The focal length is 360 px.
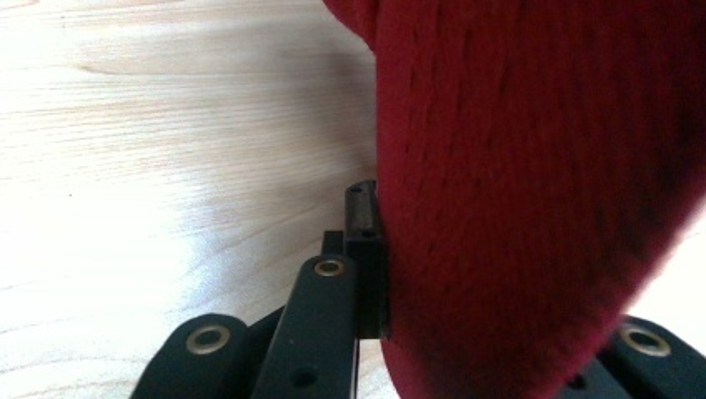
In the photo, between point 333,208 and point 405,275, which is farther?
point 333,208

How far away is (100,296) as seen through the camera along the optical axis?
0.376 ft

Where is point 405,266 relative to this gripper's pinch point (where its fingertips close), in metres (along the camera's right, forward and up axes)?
(0.002, -0.035, -0.007)

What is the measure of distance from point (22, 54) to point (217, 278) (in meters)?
0.134

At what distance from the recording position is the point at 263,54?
18.7cm

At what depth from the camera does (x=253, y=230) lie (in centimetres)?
13.7

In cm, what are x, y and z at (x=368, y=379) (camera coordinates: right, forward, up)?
(0.5, 11.6, -5.8)

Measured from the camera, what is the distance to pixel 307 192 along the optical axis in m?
0.150

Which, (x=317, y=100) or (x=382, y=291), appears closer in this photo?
(x=382, y=291)

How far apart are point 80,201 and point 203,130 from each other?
0.052 meters

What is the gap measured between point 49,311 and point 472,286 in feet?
0.408

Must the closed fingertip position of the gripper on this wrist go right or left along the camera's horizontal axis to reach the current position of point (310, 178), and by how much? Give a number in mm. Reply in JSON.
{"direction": "left", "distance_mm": 28}

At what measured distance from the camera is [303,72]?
0.610ft

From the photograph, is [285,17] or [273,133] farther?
[285,17]

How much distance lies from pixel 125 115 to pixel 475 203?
0.152 m

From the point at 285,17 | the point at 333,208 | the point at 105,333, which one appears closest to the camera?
the point at 105,333

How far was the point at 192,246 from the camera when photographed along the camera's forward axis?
129 millimetres

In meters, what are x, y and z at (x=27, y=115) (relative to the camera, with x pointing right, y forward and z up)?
(-0.128, 0.141, 0.033)

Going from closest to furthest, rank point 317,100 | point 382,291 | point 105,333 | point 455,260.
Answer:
1. point 455,260
2. point 382,291
3. point 105,333
4. point 317,100

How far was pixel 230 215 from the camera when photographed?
13.8 cm

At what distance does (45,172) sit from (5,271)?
0.038 meters

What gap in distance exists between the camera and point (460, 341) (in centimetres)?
6.5

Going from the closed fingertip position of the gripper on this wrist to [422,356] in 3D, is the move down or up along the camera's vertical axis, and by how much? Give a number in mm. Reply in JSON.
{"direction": "down", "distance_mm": 26}

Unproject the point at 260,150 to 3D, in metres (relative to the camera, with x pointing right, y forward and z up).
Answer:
(-0.040, 0.156, 0.021)

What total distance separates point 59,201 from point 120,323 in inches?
2.02

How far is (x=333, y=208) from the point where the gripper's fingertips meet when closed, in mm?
40

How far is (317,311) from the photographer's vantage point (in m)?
0.064
